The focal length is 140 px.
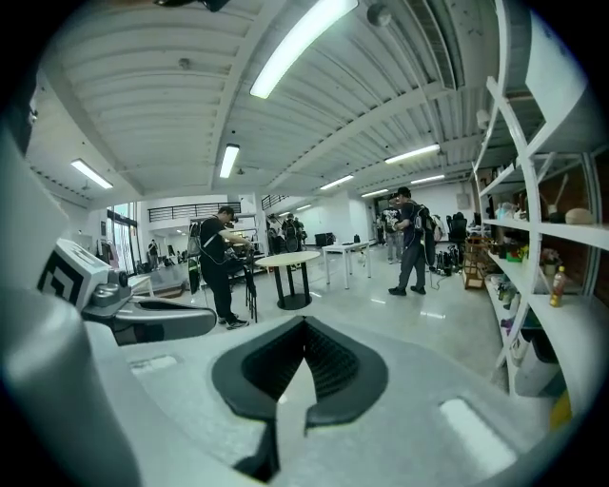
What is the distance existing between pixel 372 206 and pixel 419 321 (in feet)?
15.182

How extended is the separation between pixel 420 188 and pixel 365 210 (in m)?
2.598

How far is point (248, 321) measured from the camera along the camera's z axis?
173.2 cm

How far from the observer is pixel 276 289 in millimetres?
2839

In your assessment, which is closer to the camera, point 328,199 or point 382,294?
point 382,294

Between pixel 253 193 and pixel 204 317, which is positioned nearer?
pixel 204 317

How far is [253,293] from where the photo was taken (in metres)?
1.845

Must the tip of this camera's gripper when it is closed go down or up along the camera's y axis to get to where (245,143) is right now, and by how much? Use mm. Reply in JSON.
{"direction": "up", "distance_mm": 1918}

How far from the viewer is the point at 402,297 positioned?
1.812 m

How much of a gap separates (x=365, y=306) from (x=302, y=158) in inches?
126.13

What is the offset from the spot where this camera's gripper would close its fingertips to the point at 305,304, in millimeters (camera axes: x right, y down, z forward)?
(10, 843, 1962)

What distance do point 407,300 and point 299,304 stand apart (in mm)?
1576

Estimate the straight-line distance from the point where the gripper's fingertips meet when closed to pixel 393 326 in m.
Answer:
1.685

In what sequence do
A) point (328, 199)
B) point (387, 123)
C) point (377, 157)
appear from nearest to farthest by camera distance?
point (387, 123) → point (377, 157) → point (328, 199)

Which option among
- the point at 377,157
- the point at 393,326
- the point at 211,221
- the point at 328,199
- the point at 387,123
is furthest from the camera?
the point at 328,199

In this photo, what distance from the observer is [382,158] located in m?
3.269

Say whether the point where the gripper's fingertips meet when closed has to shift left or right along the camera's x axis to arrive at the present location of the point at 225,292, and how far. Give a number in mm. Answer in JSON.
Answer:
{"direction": "left", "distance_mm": 1000}

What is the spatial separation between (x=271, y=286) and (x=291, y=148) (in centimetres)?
297.5

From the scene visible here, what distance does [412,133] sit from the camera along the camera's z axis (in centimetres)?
212.7

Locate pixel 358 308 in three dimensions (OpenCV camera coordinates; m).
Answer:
(0.699, 0.846, 1.767)

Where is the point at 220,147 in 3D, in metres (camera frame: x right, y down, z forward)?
(-1.572, -1.793, 2.127)

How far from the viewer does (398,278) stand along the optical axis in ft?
8.297

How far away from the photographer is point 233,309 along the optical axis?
6.785 feet

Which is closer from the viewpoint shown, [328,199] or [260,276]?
[260,276]

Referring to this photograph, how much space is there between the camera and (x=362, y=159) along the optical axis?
132.07 inches

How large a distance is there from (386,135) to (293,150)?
1.987 meters

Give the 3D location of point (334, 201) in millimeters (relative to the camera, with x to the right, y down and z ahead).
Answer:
(1022, -1568, 4950)
